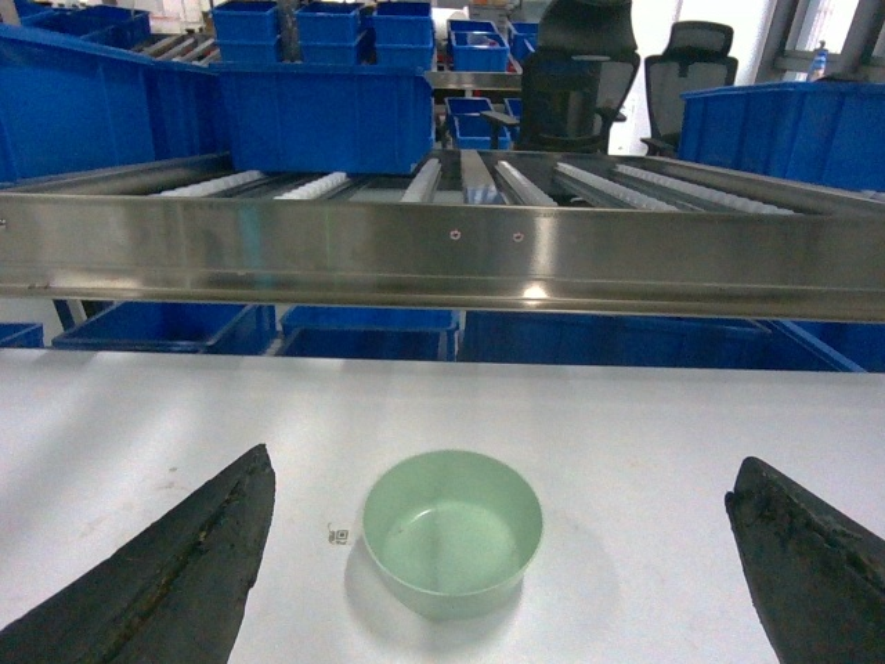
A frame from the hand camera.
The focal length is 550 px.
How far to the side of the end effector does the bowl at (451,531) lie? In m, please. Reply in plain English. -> The horizontal offset in the image from the tool tip to the bowl at (451,531) is 0.015 meters left.
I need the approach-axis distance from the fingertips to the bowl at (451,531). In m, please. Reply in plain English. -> In the pointing direction, the distance still to close between the jaws and the bowl at (451,531) is 0.201 meters.
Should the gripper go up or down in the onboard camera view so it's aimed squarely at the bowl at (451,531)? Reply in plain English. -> For the fingers to point right at the bowl at (451,531), the wrist-cam view says move down.
